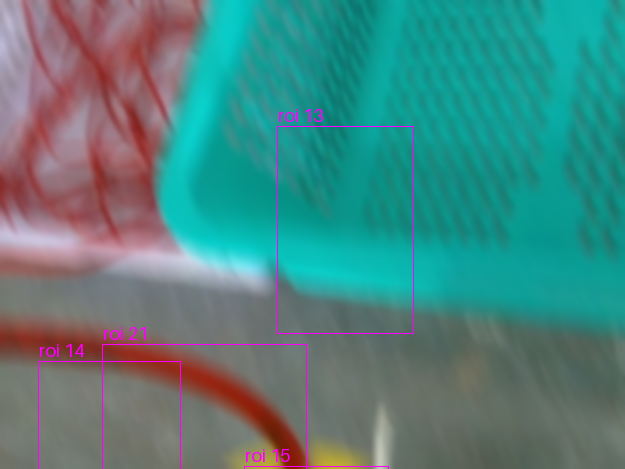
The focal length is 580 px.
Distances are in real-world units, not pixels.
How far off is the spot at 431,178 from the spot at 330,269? Straight line: 0.127 m.
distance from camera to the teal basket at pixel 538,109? Depth: 0.281 m.
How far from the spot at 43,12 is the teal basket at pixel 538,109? Straight line: 0.353 m.
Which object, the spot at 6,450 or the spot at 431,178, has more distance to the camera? The spot at 6,450 is more distant.
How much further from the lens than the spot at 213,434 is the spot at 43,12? About 0.139 m.
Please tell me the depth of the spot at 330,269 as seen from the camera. Somewhere near 0.177 m.
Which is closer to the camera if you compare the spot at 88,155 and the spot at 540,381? The nearer one is the spot at 540,381.
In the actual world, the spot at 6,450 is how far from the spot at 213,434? Straight line: 0.140 m.
